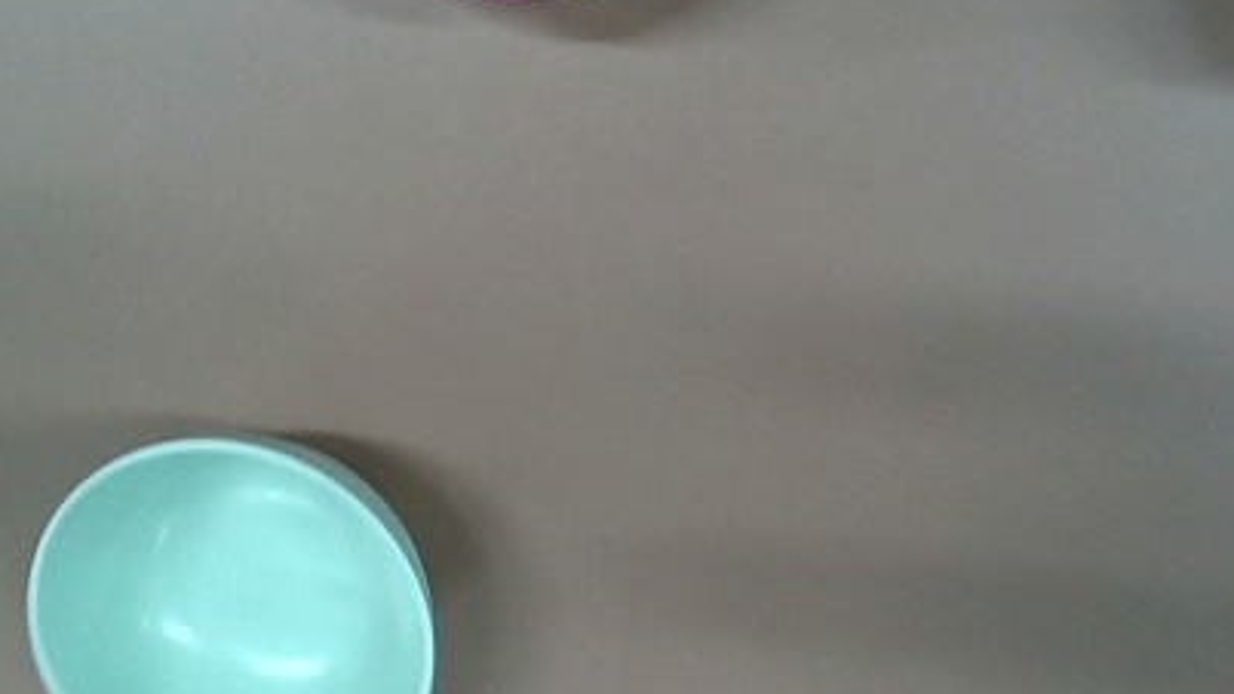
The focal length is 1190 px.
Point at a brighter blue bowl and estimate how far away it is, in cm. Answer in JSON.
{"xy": [228, 597], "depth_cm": 43.3}
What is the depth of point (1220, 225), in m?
0.38
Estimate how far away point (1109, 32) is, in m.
0.36
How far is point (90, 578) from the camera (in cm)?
40.6
